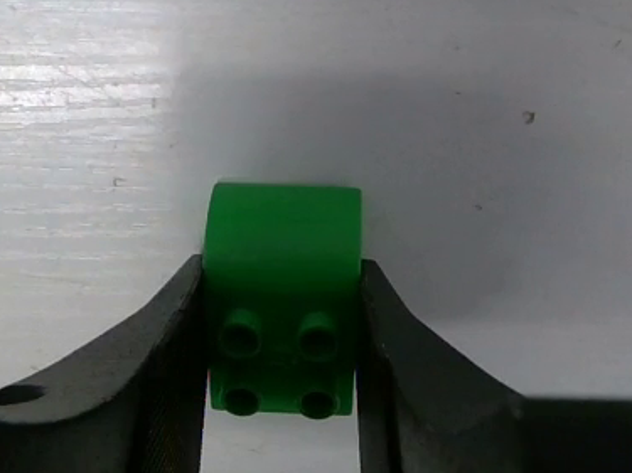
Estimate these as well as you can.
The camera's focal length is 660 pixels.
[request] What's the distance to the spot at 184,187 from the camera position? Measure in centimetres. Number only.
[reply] 14.1
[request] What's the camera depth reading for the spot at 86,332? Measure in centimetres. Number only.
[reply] 16.0
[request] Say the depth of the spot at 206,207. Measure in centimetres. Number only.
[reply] 14.4
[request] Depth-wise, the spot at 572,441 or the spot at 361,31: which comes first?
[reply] spot at 572,441
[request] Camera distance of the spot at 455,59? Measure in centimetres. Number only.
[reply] 13.0
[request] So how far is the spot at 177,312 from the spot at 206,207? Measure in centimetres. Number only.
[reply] 4.0
